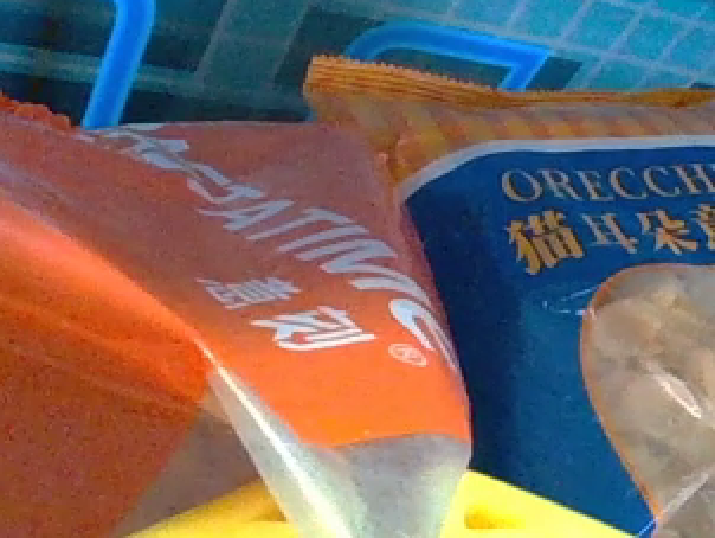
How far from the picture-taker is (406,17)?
0.458 meters

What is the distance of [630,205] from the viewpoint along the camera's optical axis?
243mm

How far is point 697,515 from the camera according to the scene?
0.214 metres

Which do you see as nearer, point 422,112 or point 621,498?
point 621,498

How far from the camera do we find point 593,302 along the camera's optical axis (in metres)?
0.224

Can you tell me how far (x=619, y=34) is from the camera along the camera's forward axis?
50.7 centimetres

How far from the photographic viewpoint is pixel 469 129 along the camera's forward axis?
25.6 centimetres

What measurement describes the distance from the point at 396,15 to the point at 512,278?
263 millimetres

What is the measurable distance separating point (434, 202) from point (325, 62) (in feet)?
0.208

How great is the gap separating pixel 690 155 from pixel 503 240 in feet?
0.231

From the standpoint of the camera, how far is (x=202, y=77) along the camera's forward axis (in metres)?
0.457

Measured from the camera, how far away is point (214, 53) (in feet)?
1.465

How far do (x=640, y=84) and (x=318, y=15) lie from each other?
219 mm

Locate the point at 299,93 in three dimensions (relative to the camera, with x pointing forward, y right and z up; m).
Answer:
(0.482, -0.031, 0.093)

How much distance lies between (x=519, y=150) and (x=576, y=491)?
0.295 feet

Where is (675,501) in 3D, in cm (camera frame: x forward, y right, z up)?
(21.4, 7.3, -5.2)

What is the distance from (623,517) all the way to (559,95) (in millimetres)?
137

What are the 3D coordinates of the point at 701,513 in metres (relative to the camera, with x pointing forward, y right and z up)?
(0.215, 0.079, -0.055)

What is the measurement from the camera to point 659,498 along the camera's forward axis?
0.700ft
